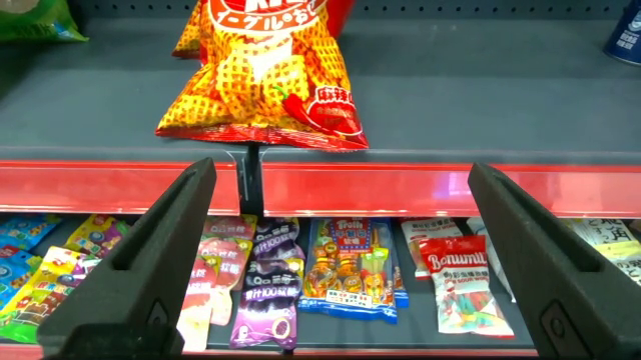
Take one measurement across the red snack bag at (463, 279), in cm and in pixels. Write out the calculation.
Real size ≈ 17.6 cm
Opposite edges: (454, 237), (476, 333)
Apparent size = √((476 - 454)² + (333 - 237)²) = 98 px
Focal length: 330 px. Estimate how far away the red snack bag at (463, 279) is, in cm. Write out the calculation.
Distance from the camera = focal length × real size / apparent size = 330 × 17.6 / 98 = 59.3 cm
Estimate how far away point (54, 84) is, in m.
0.305
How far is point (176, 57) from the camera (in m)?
0.346
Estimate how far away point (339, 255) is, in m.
0.622
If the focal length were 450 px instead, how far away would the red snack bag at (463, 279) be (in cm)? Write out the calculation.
Distance from the camera = focal length × real size / apparent size = 450 × 17.6 / 98 = 80.8 cm
